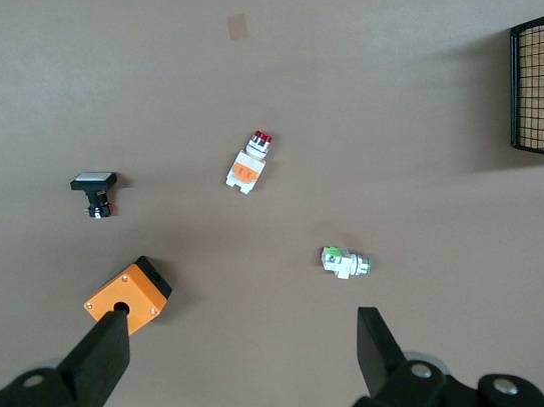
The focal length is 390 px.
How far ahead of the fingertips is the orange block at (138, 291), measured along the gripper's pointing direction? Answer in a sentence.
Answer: Only counting the approach direction, the orange block at (138, 291) is forward of the fingertip plane by 329 mm.
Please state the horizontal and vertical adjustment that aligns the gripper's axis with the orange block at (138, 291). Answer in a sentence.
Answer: In the tool frame, pointing the fingers straight at the orange block at (138, 291) calls for a shift of 161 mm to the left and 124 mm down.
